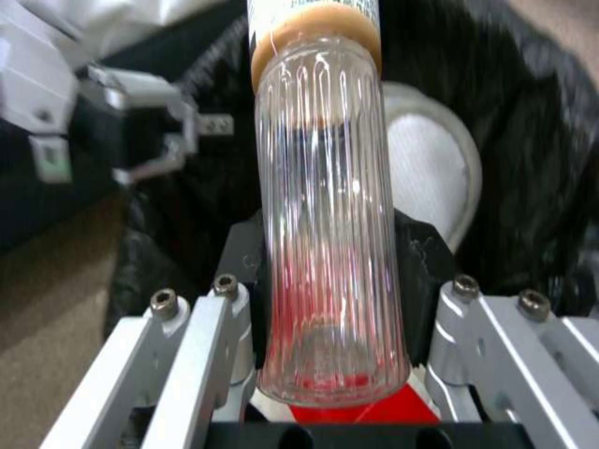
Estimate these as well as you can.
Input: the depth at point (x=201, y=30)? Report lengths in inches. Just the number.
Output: 16.8
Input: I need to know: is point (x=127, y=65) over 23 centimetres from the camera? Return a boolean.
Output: True
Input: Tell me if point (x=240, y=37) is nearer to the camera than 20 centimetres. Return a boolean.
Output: False
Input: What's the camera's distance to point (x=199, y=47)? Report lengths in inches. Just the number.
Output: 17.2
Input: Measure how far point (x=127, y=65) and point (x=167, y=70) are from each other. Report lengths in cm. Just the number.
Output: 5.1
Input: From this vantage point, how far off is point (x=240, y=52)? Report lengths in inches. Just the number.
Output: 11.8
